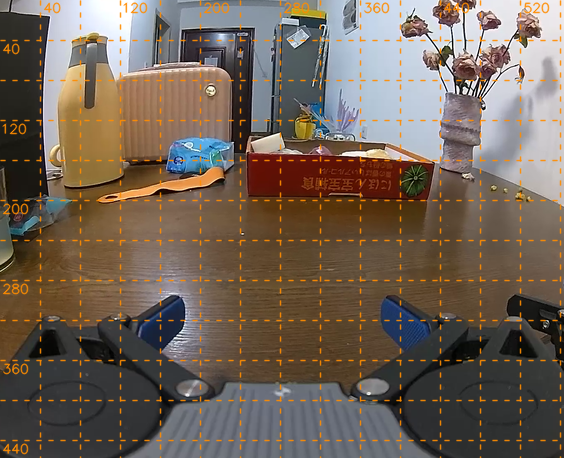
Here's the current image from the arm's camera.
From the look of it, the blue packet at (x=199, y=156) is 59 cm from the camera.
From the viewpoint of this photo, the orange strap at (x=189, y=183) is 52 cm away.
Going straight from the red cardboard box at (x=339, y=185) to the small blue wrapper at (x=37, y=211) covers 45 cm.
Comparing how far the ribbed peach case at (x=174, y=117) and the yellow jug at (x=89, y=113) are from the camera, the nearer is the yellow jug.
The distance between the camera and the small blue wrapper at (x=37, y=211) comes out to 32 cm.
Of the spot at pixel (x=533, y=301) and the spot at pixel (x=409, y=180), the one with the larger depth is the spot at pixel (x=409, y=180).
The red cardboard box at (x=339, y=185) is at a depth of 48 cm.
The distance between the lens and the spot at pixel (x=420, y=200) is 50 cm.
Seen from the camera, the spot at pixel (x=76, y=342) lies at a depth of 7 cm.
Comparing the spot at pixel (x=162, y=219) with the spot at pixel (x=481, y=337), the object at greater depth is the spot at pixel (x=162, y=219).
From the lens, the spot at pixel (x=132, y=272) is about 26 cm away.
